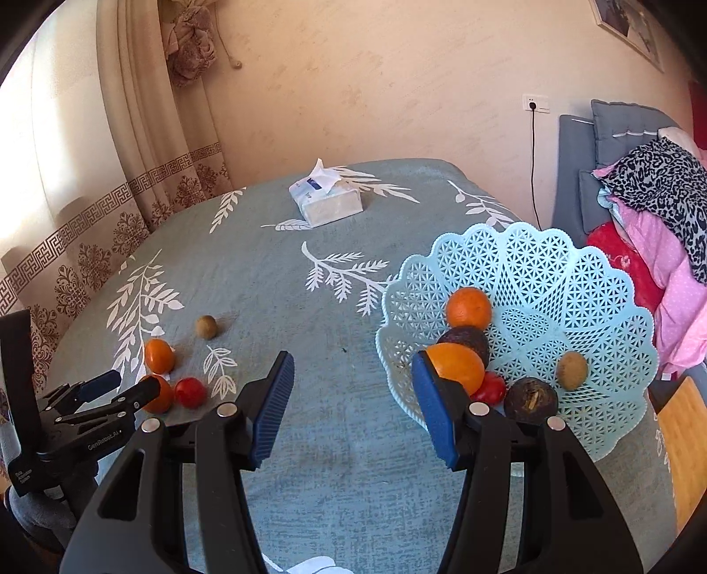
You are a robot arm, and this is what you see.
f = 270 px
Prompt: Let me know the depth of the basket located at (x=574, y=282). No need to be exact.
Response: about 18 centimetres

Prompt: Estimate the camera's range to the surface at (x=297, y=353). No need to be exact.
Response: about 23 centimetres

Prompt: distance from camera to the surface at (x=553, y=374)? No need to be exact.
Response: about 16 centimetres

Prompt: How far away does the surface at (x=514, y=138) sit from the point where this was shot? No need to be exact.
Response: about 100 centimetres

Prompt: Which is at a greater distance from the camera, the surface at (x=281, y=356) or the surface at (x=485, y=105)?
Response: the surface at (x=485, y=105)

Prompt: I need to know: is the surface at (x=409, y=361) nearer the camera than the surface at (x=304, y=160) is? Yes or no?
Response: yes

